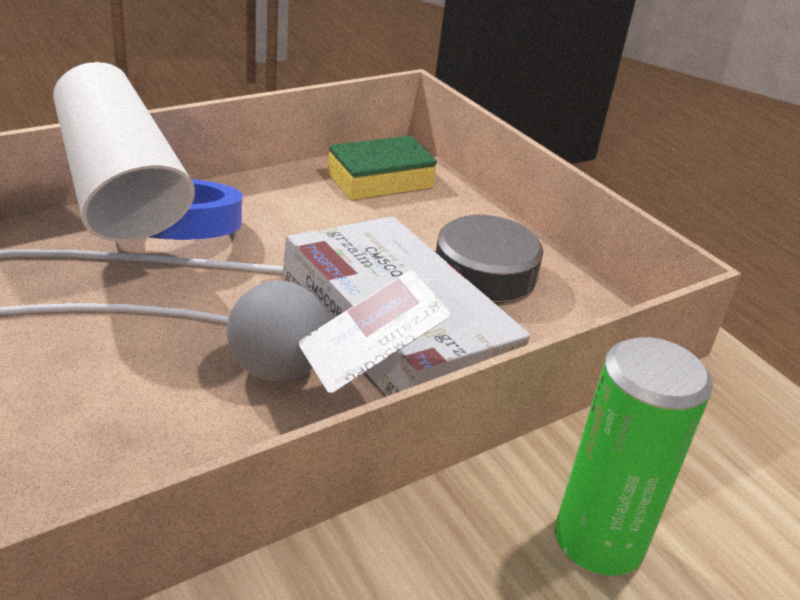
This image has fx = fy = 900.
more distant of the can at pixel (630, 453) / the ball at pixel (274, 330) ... ball
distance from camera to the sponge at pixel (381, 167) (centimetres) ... 80.4
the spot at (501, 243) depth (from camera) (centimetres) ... 70.8
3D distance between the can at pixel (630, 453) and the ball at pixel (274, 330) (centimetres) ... 23.1
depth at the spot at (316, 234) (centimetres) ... 67.6
